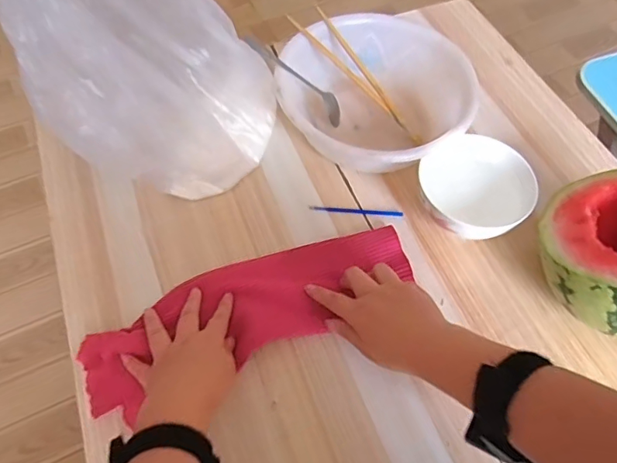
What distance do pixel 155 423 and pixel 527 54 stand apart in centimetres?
161.4

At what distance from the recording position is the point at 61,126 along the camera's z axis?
454mm

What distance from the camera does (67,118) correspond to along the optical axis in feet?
1.485

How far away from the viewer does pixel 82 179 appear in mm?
605

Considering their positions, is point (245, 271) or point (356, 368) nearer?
point (356, 368)

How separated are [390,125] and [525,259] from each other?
236 millimetres

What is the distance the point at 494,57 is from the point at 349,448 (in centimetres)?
58.6

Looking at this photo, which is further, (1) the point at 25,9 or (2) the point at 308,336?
(2) the point at 308,336

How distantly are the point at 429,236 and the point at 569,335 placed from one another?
0.578 feet

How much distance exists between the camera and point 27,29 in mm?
404

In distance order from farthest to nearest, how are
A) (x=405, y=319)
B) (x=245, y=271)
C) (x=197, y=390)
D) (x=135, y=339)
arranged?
(x=245, y=271)
(x=135, y=339)
(x=405, y=319)
(x=197, y=390)

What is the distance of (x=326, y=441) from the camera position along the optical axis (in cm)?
46.1

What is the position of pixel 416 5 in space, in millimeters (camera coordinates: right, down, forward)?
(346, -724, 1581)

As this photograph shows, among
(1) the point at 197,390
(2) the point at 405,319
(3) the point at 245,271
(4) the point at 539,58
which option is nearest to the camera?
(1) the point at 197,390

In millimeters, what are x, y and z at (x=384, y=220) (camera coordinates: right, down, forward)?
(90, -13, 586)

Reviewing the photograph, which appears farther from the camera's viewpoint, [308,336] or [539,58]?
[539,58]

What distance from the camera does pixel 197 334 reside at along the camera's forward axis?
1.525 feet

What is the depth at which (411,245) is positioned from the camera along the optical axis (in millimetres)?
574

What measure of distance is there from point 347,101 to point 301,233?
218 mm

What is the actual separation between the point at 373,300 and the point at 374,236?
0.120 meters

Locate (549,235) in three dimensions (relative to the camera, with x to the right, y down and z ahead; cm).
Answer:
(23.6, 0.4, 49.0)

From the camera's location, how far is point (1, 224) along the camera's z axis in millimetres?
1178

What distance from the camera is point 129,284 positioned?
538 mm
